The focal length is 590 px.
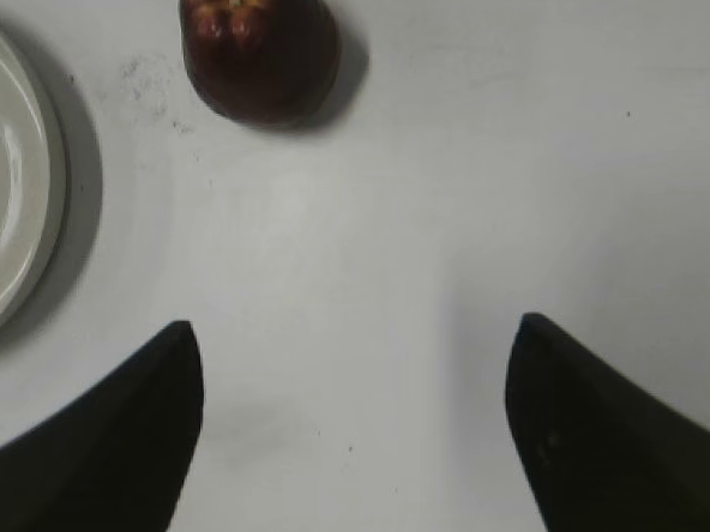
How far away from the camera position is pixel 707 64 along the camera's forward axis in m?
0.28

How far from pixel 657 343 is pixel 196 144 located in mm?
253

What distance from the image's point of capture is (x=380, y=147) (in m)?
0.30

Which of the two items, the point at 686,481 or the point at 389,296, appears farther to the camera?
the point at 389,296

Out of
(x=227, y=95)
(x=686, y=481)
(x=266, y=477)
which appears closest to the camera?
(x=686, y=481)

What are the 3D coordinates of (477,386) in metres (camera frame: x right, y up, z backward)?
(0.062, -0.060, -0.298)

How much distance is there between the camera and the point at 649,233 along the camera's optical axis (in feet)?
0.93

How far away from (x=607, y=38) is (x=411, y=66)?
0.09m

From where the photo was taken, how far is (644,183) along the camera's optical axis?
0.924ft

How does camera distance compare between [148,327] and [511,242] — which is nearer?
[511,242]

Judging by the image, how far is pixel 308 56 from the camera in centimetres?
25.2

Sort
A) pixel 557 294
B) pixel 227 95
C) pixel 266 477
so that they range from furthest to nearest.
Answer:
pixel 266 477 → pixel 557 294 → pixel 227 95

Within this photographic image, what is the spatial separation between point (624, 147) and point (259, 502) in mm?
258

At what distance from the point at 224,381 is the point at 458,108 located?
0.19 meters

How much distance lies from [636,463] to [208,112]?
0.928 ft

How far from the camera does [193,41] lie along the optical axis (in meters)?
0.24

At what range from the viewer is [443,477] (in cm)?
30.3

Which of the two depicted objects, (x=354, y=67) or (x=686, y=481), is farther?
(x=354, y=67)

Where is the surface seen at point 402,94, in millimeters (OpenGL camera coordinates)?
(24, 88, -296)

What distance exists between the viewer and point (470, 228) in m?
0.29

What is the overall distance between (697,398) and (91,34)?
0.36 metres

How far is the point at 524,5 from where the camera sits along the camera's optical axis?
0.28m

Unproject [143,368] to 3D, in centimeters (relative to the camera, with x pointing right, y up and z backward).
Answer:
(-3.4, -1.6, -9.6)
